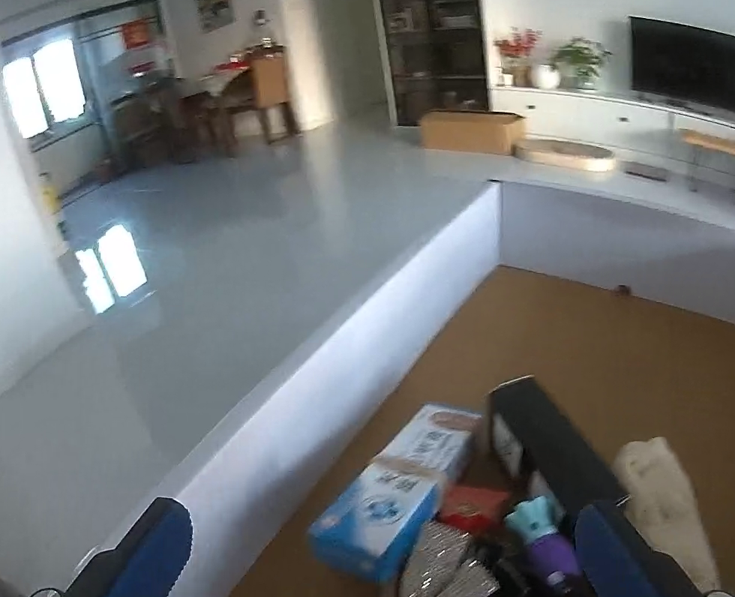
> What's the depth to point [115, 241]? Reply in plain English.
From where the picture was taken, point [115, 241] is about 209 cm away.
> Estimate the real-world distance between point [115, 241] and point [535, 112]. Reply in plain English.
distance from point [115, 241] to point [535, 112] is roughly 250 cm
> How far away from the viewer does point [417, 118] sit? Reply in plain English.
The range from the camera to point [417, 118] is 316 cm.
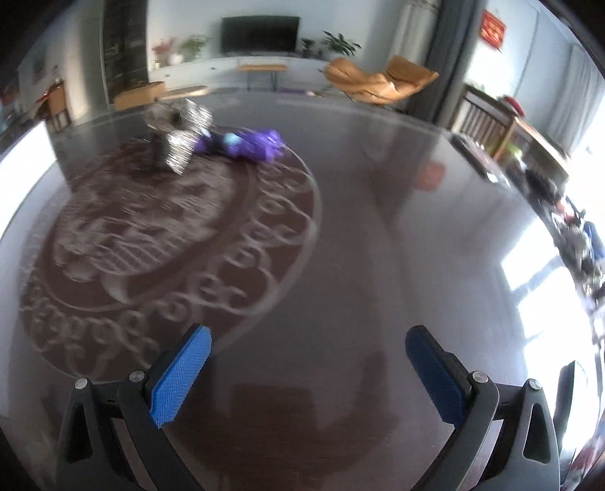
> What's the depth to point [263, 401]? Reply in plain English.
From where the picture was taken, point [263, 401] is about 10 cm away.
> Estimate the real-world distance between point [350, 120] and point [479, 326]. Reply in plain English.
distance from point [350, 120] to point [479, 326] is roughly 35 cm
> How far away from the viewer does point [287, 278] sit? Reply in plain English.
The range from the camera to point [287, 278] is 15 cm.
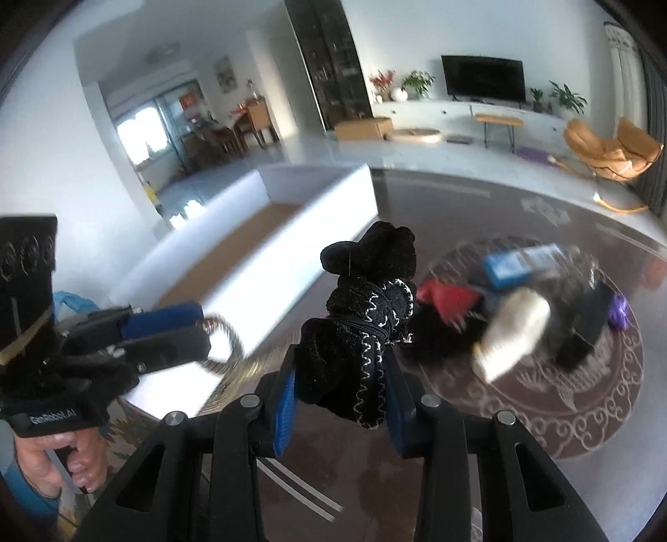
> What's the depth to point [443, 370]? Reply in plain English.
From where the picture was taken, point [443, 370] is about 23 cm away.
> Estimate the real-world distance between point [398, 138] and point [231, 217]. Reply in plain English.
distance from point [398, 138] to point [231, 217] is roughly 234 cm
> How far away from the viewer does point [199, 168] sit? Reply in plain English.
The range from the camera to point [199, 168] is 374 cm.
